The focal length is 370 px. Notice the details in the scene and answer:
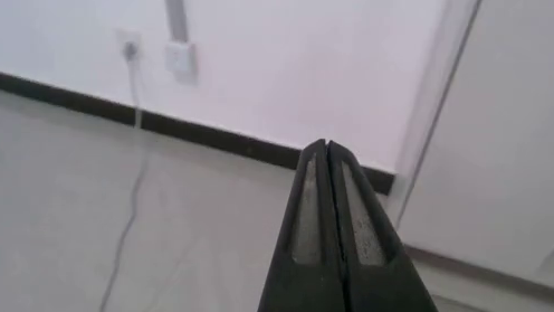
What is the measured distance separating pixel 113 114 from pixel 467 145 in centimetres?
92.8

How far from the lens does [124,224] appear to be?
83.2cm

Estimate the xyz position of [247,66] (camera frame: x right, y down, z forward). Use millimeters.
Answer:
(-65, -198, 827)

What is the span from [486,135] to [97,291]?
2.425ft

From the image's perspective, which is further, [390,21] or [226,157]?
[226,157]

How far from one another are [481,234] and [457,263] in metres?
0.157

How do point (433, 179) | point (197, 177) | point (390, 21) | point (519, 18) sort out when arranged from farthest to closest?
point (197, 177)
point (390, 21)
point (433, 179)
point (519, 18)

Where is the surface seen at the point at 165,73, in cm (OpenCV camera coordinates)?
(-27.1, -20.1, 91.7)

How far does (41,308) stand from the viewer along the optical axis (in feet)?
2.323

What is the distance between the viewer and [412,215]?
0.590 m

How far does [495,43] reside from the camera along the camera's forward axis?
15.53 inches

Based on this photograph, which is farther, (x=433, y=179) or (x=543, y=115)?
(x=433, y=179)

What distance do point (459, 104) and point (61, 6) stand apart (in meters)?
0.916

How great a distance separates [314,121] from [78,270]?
0.591 m

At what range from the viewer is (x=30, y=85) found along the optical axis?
1.113 m

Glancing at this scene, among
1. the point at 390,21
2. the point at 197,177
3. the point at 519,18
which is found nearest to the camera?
the point at 519,18

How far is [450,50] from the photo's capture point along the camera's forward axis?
41.5 cm

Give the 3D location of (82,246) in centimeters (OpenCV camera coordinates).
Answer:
(-41.7, 19.5, 79.8)

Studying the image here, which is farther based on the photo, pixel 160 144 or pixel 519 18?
pixel 160 144

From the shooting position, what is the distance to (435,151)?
1.643ft

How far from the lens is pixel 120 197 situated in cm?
88.4

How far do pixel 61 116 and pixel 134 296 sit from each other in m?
0.639

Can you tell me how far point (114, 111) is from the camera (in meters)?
1.046
